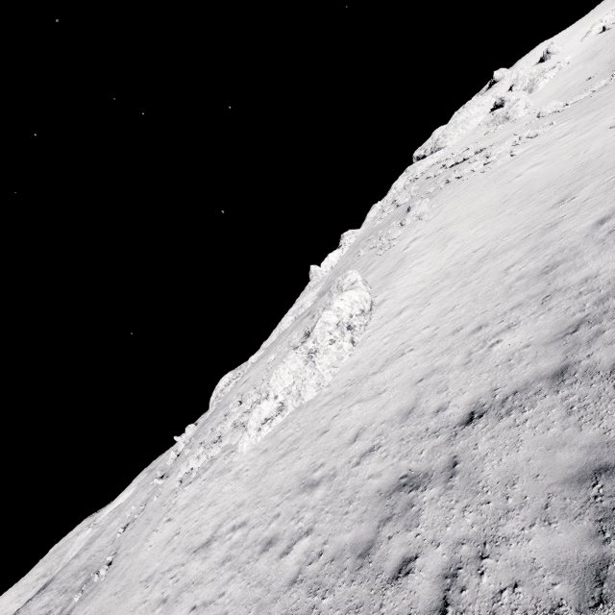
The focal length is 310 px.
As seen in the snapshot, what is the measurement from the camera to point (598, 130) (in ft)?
65.0

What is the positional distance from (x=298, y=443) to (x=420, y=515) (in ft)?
24.7

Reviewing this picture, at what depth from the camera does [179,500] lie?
17.4m

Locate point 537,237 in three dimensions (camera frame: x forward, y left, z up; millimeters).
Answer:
(13500, -10104, 3059)

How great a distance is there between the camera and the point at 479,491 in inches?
232

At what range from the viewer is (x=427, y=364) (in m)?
11.2

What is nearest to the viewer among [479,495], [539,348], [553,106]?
[479,495]

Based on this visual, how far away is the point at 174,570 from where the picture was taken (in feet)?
39.8

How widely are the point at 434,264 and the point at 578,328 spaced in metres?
11.9

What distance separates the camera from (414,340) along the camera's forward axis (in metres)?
13.5

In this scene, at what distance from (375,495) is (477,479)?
275 cm

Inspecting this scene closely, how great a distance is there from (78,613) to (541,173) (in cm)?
3643

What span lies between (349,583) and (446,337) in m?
8.49

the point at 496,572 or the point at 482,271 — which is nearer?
the point at 496,572

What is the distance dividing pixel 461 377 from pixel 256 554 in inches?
325

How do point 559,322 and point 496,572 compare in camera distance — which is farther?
point 559,322

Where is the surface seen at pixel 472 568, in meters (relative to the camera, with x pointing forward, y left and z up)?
(4.89, -2.62, -4.15)

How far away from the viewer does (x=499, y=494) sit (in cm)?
557

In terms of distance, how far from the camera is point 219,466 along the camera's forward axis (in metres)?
17.1

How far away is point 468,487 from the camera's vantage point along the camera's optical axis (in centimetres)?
613

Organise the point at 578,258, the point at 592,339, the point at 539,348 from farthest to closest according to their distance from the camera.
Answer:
the point at 578,258 > the point at 539,348 > the point at 592,339

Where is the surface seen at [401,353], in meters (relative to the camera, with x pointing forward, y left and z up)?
(13.41, -4.09, -1.99)

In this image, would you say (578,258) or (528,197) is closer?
(578,258)
